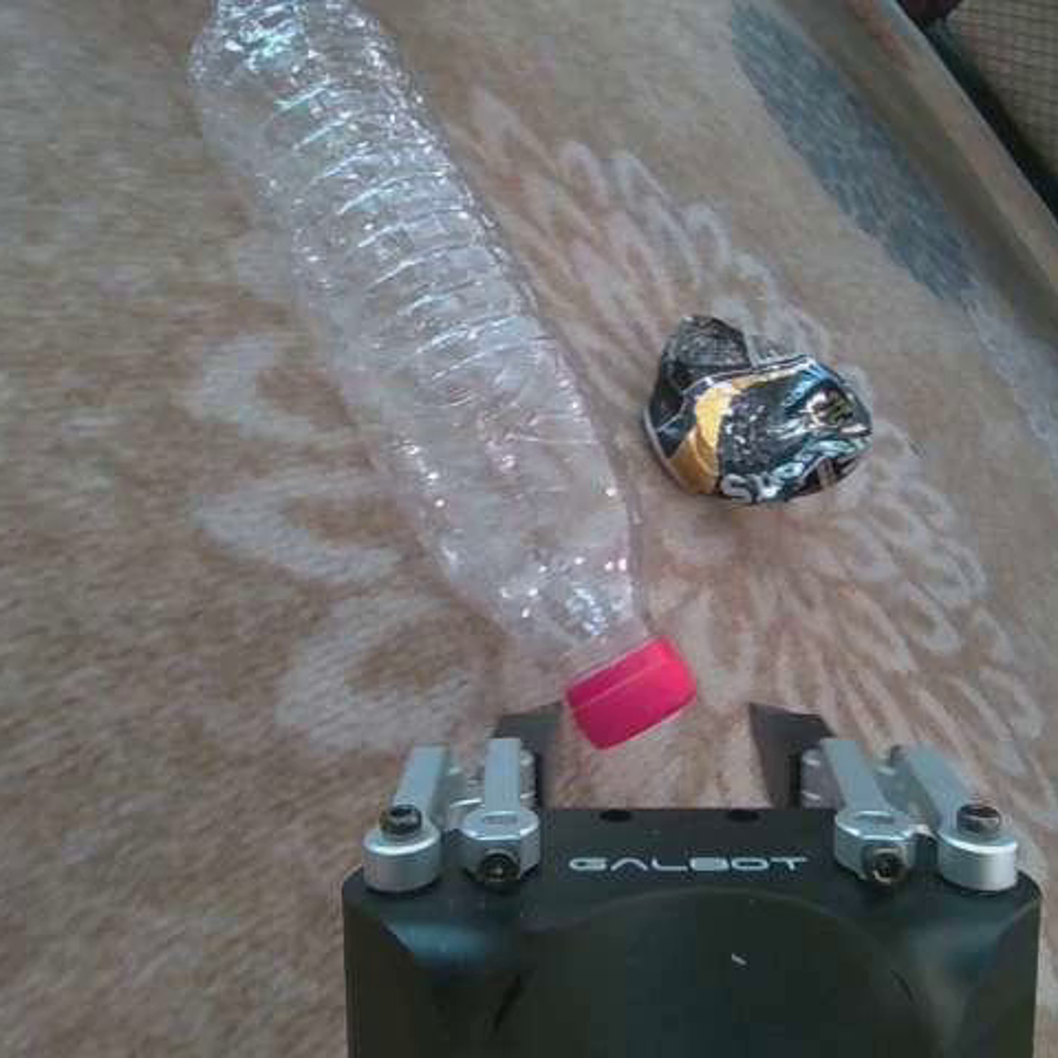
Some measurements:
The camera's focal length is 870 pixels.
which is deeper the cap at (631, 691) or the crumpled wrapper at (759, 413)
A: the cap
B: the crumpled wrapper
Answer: B
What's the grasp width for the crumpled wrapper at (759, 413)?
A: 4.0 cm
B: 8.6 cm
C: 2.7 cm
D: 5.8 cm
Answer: B
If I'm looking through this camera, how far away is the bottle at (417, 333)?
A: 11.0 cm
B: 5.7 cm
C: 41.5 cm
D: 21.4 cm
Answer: D
